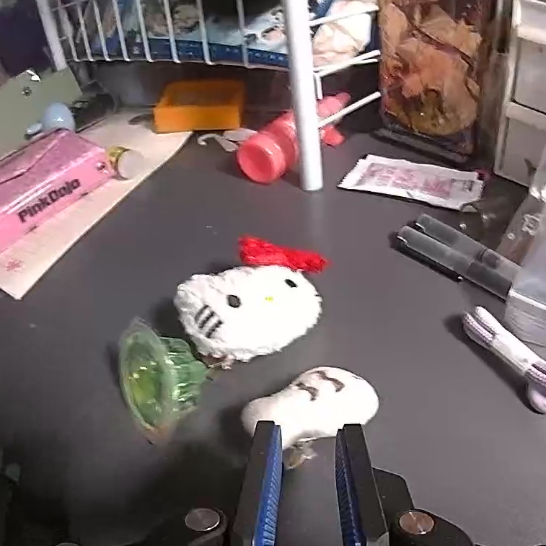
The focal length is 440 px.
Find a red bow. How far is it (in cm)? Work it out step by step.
Location: (255, 251)
Edge pixels: (239, 248), (323, 269)
Apparent size = √((323 − 239)² + (269 − 248)²) = 87 px
True size ≈ 3.8 cm
Distance = focal length × true size ÷ apparent size = 440 × 3.8 ÷ 87 = 19.2 cm
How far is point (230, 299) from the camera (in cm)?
16.8
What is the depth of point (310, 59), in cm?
20.6
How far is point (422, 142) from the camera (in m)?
0.292
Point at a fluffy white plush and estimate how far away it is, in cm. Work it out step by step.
Location: (243, 312)
Edge pixels: (182, 325), (320, 299)
Apparent size = √((320 − 182)² + (325 − 299)²) = 140 px
True size ≈ 5.5 cm
Distance = focal length × true size ÷ apparent size = 440 × 5.5 ÷ 140 = 17.3 cm
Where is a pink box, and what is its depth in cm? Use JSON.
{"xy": [31, 185], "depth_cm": 26.0}
